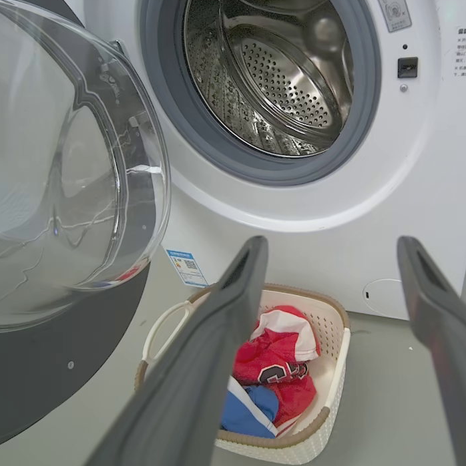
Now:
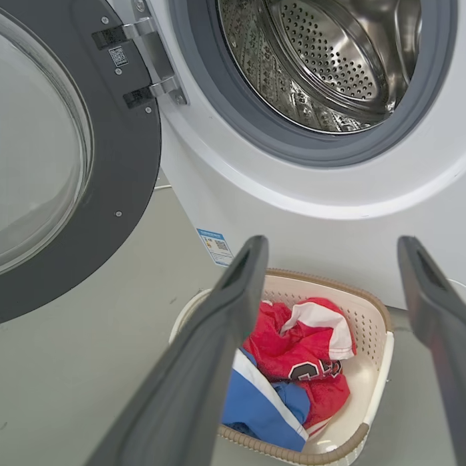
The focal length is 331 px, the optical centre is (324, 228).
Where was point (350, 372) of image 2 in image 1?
[316, 374]
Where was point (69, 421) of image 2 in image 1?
[40, 445]
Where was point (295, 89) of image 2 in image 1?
[257, 118]
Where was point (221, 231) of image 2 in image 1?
[190, 251]
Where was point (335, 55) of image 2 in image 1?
[293, 88]
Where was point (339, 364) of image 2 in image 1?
[305, 366]
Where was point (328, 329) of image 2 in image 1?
[294, 334]
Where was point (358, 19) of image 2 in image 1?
[310, 58]
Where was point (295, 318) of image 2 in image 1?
[263, 326]
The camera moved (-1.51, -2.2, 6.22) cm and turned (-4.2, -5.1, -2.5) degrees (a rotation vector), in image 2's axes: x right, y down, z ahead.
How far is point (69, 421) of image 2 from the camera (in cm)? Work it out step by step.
Match in image 1: (40, 445)
Lens distortion: too large to triangulate
Estimated depth ≈ 57.3 cm
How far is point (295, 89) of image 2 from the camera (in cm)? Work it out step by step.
Match in image 1: (257, 118)
Lens distortion: small
With the camera's turn undone = (257, 118) rotated by (4.2, 5.1, 2.5) degrees = (291, 90)
Disparity in x = 291 − 295 = -4 px, too small to triangulate
Estimated depth ≈ 75.9 cm
